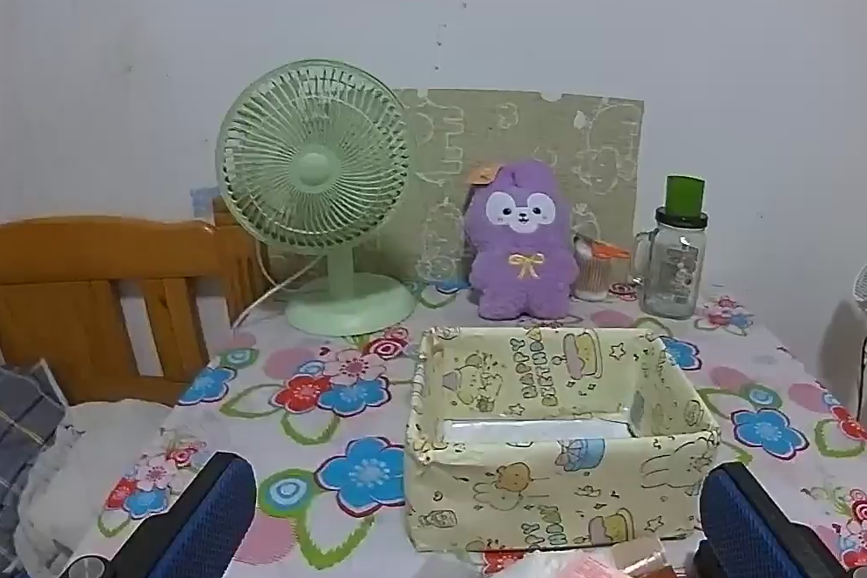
**Determine if the square fabric box @ 501,420 sits right or left of the round green fan in the picture.
1. right 2. left**
1

**The fuzzy purple plush toy stays where it is. Does the round green fan need to be moved left or right to reach it?
1. right 2. left**
1

**Is the fuzzy purple plush toy thinner than 0.05 m across?
1. Yes 2. No**
2

**Depth relative to the camera, the fuzzy purple plush toy vs the square fabric box @ 501,420: closer or farther?
1. closer 2. farther**
2

**Moving the square fabric box @ 501,420 toward the fuzzy purple plush toy: up or down, as seen in the picture?
1. down 2. up**
2

